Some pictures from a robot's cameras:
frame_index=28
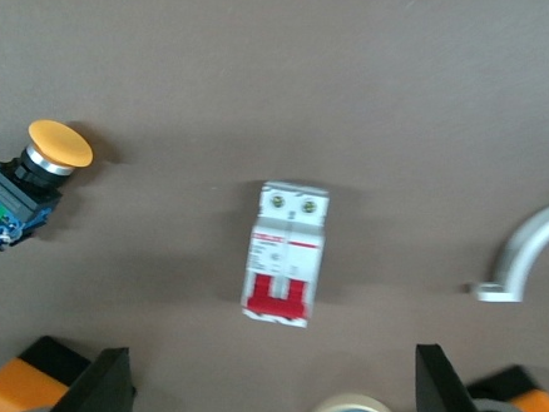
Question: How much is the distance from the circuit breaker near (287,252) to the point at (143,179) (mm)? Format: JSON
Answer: {"value_mm": 119}

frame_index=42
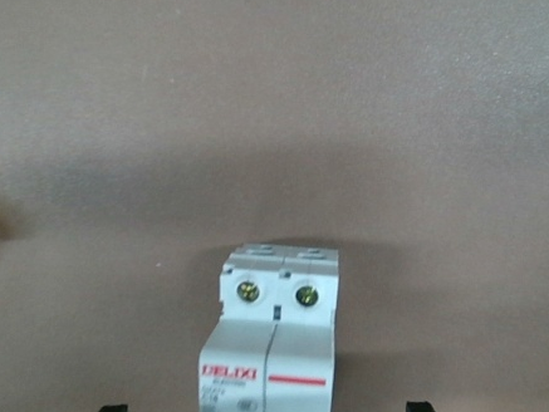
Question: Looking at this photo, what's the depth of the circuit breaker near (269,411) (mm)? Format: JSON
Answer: {"value_mm": 126}

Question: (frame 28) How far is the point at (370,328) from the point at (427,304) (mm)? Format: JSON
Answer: {"value_mm": 41}

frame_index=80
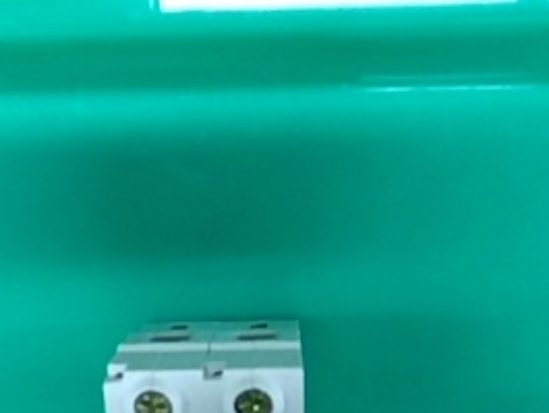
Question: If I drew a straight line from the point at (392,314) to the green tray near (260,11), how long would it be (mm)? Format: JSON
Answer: {"value_mm": 74}

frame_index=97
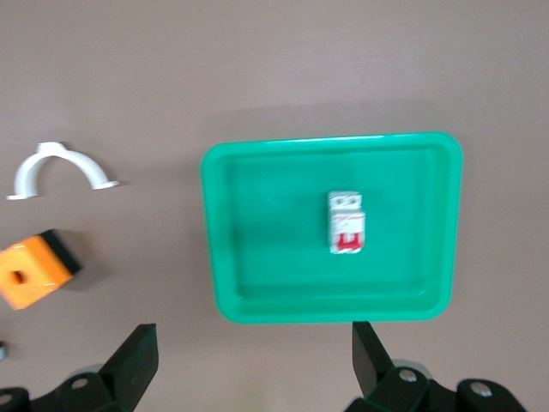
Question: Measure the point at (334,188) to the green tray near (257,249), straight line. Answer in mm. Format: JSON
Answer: {"value_mm": 143}

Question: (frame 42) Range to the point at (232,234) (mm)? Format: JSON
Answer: {"value_mm": 188}

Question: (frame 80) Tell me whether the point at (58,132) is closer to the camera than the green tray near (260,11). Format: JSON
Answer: {"value": false}

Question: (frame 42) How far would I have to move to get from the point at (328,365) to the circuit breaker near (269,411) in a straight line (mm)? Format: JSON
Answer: {"value_mm": 20}

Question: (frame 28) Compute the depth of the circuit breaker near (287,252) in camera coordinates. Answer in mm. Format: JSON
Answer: {"value_mm": 251}

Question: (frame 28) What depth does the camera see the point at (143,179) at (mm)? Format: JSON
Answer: {"value_mm": 317}

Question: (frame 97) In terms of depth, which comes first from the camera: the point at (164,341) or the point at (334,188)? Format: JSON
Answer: {"value": "point at (334,188)"}

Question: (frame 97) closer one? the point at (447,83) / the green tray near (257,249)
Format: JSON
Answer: {"value": "point at (447,83)"}

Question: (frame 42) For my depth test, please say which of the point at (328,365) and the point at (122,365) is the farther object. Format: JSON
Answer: {"value": "point at (122,365)"}

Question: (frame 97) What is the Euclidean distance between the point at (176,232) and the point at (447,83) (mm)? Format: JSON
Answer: {"value_mm": 419}

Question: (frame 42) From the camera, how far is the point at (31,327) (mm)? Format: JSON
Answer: {"value_mm": 205}

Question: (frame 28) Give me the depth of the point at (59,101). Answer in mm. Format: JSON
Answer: {"value_mm": 312}

